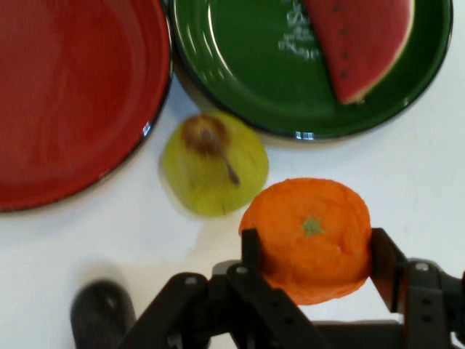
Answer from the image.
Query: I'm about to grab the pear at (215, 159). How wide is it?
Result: Approx. 2.8 inches
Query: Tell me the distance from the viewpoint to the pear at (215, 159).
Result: Approx. 10.8 inches
